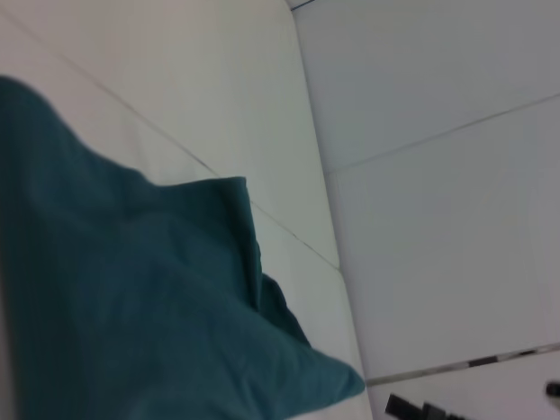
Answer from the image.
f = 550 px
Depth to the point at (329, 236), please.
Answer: The point at (329, 236) sits about 92.7 cm away.
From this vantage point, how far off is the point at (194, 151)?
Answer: About 53.1 cm from the camera.
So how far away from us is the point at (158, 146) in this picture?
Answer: Roughly 46.5 cm from the viewpoint.
